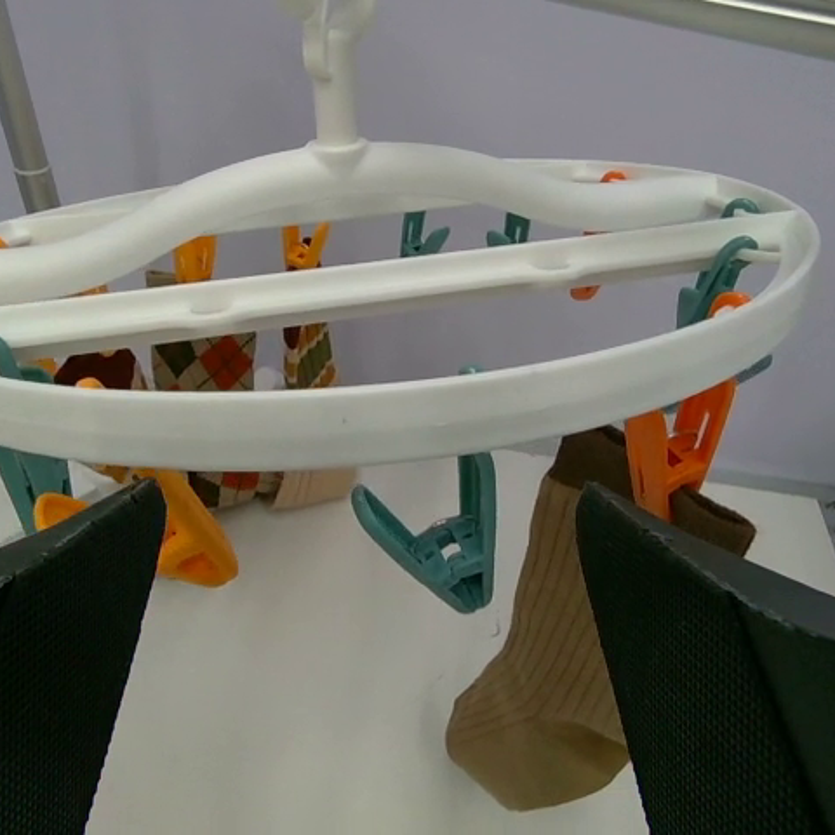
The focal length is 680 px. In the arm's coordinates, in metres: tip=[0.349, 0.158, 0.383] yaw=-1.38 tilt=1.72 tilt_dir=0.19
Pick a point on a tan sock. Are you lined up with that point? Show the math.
Tan sock: pixel (534, 729)
Spot straight below the gripper: (367, 498)
Error right in the image ≈ 0.081 m
Error up in the image ≈ 0.046 m (measured in the arm's xy plane; from this camera angle, the point appears below the landing spot)
Image right, in the arm's axes = (cos(yaw), sin(yaw)) = (cos(-1.38), sin(-1.38)) = (0.190, -0.982)
Image up, in the arm's axes = (-sin(yaw), cos(yaw)) = (0.982, 0.190)
Move = error right * image right + error up * image up = 0.081 * (0.190, -0.982) + 0.046 * (0.982, 0.190) = (0.061, -0.071) m
Goal = tip + move = (0.349, 0.158) + (0.061, -0.071) = (0.410, 0.087) m
Distance to move = sqrt(0.061^2 + (-0.071)^2) = 0.094 m
Lined up (within 0.02 m)? 0.094 >= 0.02, so no
